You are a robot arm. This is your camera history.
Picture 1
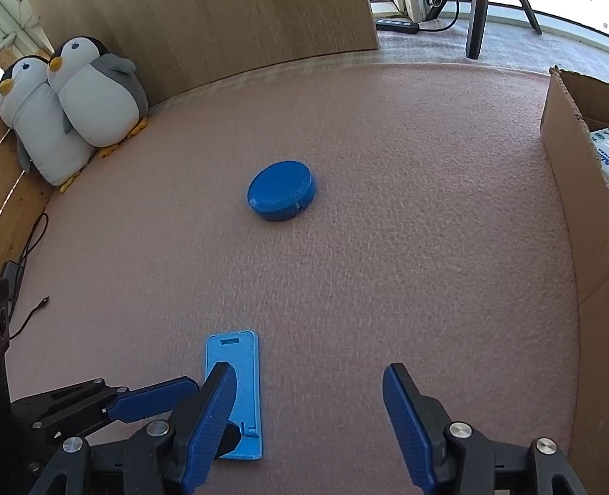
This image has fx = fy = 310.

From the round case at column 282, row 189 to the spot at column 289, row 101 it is 5.6 inches.
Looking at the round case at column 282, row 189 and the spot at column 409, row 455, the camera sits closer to the spot at column 409, row 455.
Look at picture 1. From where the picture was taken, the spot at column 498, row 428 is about 4.4 inches away.
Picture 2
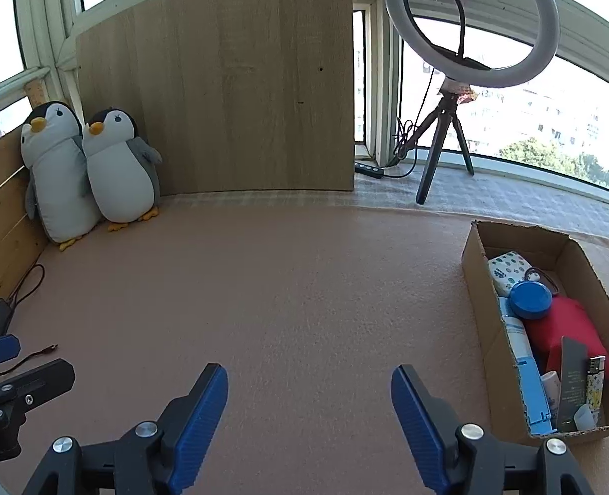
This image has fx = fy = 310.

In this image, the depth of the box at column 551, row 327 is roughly 8.8 inches.
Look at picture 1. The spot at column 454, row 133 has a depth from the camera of 8.3 inches.
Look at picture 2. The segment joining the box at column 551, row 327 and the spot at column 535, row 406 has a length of 3.4 inches.
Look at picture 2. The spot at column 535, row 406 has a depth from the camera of 7.0 inches.
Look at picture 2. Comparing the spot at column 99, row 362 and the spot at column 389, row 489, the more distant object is the spot at column 99, row 362.
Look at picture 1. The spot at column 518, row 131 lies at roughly 7.6 inches from the camera.
